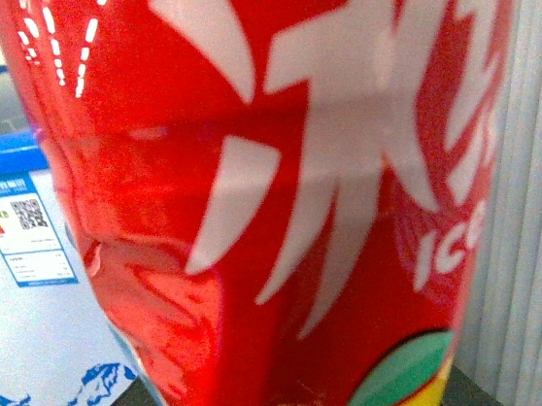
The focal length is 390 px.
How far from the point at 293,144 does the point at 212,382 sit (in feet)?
0.135

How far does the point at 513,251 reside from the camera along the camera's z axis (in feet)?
1.828

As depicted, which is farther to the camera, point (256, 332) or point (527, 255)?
point (527, 255)

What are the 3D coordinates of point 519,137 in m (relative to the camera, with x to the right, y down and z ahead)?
(0.305, -0.081, 0.488)

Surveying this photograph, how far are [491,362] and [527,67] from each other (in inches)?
19.93

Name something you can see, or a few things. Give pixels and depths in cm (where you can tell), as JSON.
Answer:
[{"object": "drink", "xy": [276, 205], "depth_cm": 5.9}, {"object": "fridge", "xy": [12, 302]}]

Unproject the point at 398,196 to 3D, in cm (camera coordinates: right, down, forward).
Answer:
(2.1, -0.1, 6.5)

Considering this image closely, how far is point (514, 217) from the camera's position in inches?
21.13

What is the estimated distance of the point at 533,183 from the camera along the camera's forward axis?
496mm

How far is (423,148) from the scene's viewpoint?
67mm

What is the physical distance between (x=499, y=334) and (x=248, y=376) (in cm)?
71.7

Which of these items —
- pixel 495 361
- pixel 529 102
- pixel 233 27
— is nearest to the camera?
pixel 233 27

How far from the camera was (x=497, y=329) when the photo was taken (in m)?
0.642

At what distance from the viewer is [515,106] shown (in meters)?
0.478

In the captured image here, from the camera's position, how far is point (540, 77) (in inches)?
17.74

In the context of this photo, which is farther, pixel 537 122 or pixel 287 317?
pixel 537 122

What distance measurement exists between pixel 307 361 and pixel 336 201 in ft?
0.091

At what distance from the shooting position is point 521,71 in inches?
18.07
